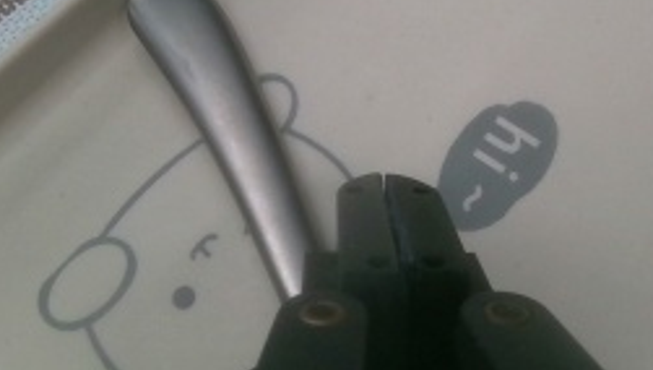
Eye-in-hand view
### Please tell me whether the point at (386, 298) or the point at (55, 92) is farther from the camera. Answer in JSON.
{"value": "point at (55, 92)"}

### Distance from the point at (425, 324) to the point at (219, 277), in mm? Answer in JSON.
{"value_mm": 53}

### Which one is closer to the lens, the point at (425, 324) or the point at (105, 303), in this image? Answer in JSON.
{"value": "point at (425, 324)"}

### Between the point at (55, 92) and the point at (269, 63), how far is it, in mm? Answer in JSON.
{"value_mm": 45}

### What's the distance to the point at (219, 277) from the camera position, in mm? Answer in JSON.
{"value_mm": 113}

